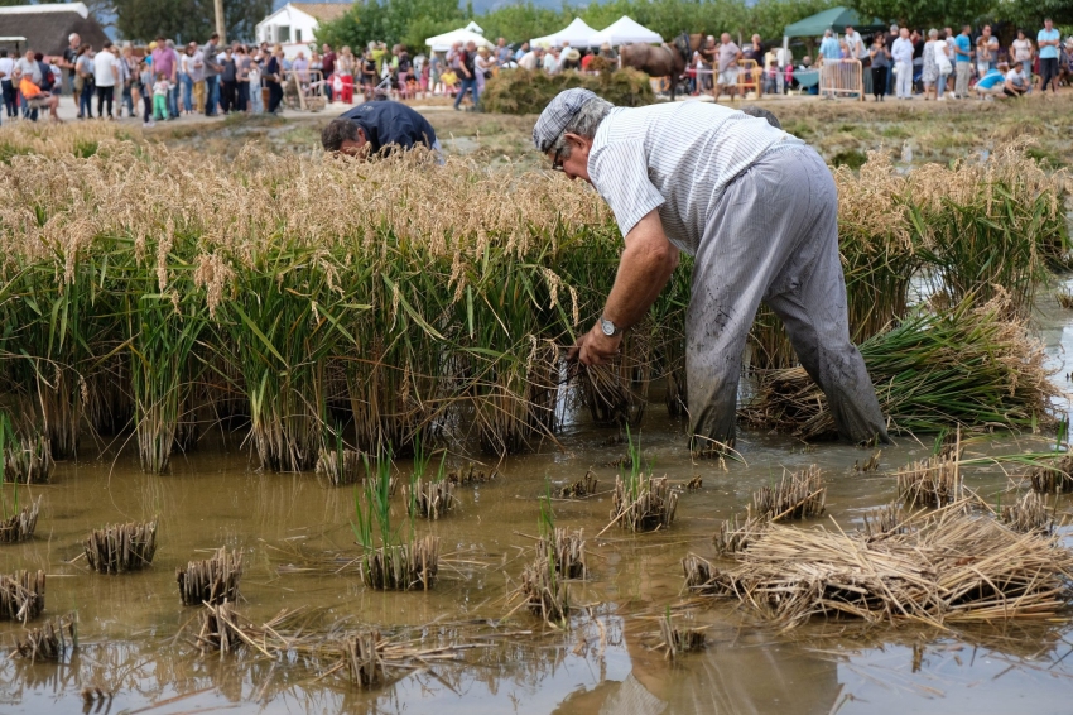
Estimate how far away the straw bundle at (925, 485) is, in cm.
493.4
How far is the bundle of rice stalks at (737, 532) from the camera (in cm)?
439.8
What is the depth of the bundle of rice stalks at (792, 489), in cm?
480.1
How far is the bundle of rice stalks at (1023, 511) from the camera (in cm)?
438.7
